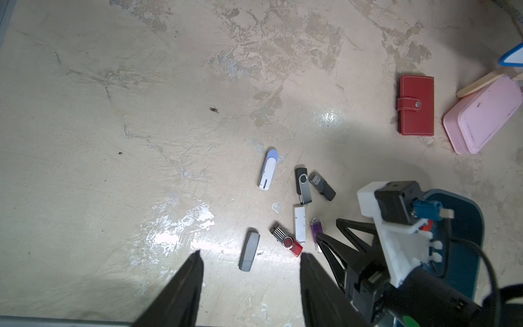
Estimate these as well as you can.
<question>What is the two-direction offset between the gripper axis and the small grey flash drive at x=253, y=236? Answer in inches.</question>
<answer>It's 0.2 in left and 5.1 in down.</answer>
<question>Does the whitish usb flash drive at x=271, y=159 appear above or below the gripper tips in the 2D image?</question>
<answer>In the 2D image, the whitish usb flash drive at x=271, y=159 is above the gripper tips.</answer>
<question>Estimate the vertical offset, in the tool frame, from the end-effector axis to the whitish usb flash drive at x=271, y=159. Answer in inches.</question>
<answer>Shift 1.5 in down.</answer>
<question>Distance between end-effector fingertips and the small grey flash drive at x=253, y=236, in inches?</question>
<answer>Looks like 7.3 in.</answer>
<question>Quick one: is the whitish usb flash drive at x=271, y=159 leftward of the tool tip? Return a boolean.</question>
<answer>false</answer>
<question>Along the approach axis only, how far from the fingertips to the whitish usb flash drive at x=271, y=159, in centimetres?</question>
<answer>I'd say 18.6 cm.</answer>
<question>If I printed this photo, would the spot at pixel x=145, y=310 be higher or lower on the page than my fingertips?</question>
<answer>The spot at pixel x=145, y=310 is lower in the photo.</answer>
